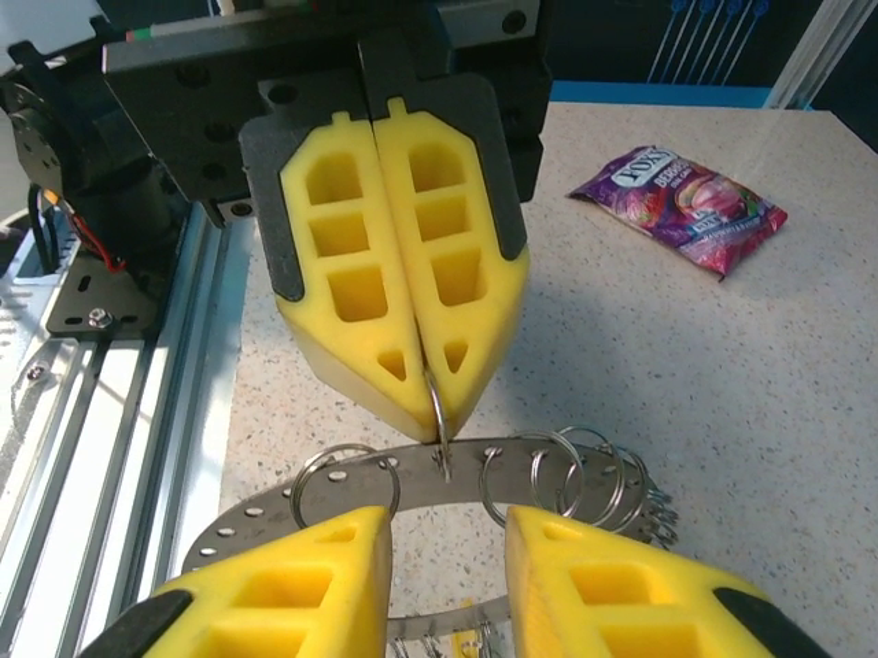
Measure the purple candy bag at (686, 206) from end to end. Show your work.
Actual size ≈ 15.8 cm
Edges: (607, 165), (758, 244)
Size in pixels = √((758 − 607)² + (244 − 165)²) = 170 px
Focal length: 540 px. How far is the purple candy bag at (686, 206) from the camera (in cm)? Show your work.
Distance from the camera = focal length × actual size ÷ size in pixels = 540 × 15.8 ÷ 170 = 50.2 cm
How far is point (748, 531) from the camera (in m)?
0.320
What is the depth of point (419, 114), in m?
0.109
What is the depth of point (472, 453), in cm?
11.4
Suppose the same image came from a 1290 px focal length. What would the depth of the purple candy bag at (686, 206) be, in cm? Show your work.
Distance from the camera = focal length × actual size ÷ size in pixels = 1290 × 15.8 ÷ 170 = 119.9 cm
